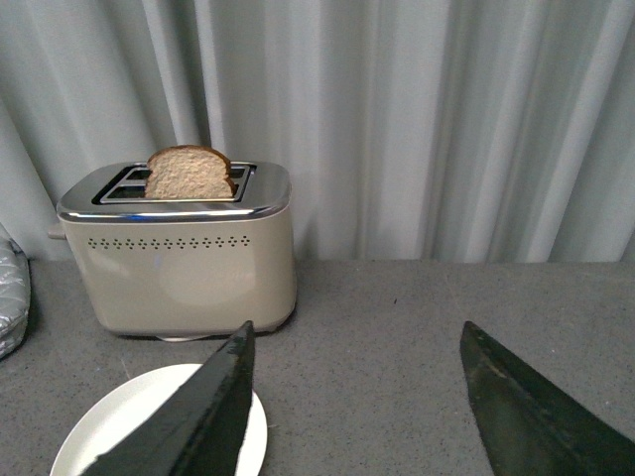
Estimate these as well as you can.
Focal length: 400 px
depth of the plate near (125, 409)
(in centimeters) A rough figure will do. 41cm
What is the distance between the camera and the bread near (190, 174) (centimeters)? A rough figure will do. 44cm
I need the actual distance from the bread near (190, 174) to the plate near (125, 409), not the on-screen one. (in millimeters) 258mm
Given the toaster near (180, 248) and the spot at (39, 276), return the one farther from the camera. the spot at (39, 276)
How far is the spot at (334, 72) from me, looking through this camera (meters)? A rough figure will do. 0.53m
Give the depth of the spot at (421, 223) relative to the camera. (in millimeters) 629mm
